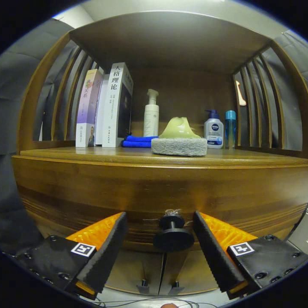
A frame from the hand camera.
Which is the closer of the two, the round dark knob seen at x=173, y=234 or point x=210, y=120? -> Pretty sure it's the round dark knob seen at x=173, y=234.
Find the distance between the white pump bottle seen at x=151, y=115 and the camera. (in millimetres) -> Roughly 383 millimetres.
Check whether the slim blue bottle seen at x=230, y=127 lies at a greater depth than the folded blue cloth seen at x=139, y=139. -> yes
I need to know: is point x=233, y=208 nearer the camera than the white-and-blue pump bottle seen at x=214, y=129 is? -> yes
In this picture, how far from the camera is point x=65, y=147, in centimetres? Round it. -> 29 centimetres, roughly.
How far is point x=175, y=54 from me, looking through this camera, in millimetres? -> The depth is 364 millimetres.
